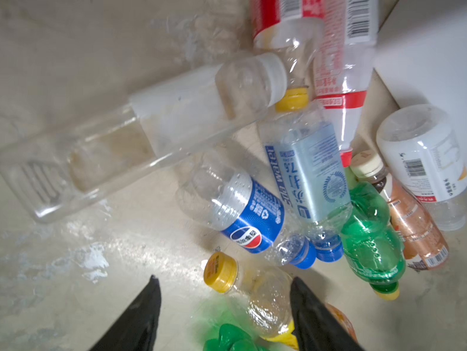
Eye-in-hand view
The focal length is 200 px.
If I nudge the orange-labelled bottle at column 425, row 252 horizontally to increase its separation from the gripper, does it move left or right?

right

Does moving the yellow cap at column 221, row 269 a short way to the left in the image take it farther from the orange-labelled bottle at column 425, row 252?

yes

